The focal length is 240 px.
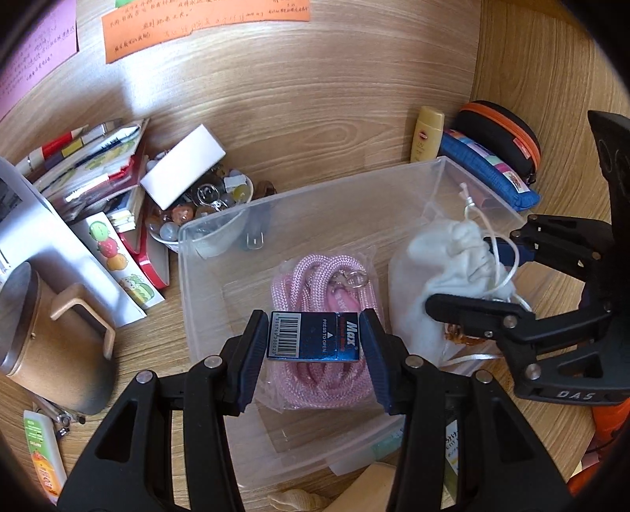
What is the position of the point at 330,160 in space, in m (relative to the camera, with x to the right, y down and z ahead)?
(0.015, -0.128, 0.291)

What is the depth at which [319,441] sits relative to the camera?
115 millimetres

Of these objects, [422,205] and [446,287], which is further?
[422,205]

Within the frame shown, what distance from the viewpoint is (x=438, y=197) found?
0.775 ft

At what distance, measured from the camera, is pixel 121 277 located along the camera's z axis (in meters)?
0.13

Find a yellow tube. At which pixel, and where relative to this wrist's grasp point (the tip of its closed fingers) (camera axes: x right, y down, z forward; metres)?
(426, 136), offset (0.145, -0.201, 0.140)

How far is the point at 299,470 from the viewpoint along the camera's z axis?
0.10 m

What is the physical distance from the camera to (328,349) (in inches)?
4.45

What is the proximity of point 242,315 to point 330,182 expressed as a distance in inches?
4.62

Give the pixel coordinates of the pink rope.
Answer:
(315,276)

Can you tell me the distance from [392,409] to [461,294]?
81 millimetres

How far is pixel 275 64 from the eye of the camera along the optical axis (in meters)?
0.17

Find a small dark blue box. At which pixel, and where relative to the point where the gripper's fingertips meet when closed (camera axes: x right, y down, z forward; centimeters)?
(314, 336), offset (-0.2, 0.2, -1.5)

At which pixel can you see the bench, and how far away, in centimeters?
[158, 347], 14.9 centimeters

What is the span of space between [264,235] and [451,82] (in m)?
0.38

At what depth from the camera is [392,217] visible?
0.24 meters

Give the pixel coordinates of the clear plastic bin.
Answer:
(445,173)

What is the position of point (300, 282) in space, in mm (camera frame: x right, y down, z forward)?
(-11, 14, 159)

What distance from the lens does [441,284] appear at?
124mm

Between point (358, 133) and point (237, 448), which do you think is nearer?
point (237, 448)

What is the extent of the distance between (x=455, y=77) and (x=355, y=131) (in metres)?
0.22

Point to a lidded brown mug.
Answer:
(47, 339)
